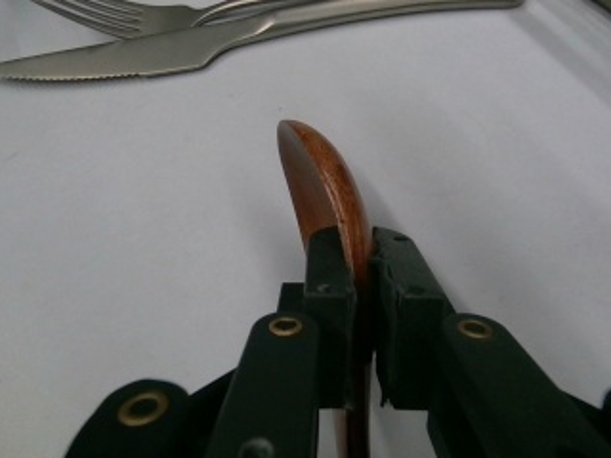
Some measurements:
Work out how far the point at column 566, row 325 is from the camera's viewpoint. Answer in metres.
0.117 metres.

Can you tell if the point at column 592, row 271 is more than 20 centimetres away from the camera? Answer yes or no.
No.

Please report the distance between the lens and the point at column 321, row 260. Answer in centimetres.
8.6 centimetres.

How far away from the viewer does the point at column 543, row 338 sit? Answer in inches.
4.6 inches.

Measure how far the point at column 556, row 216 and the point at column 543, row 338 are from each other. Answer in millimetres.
40 millimetres.

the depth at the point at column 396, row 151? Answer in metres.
0.147 metres.

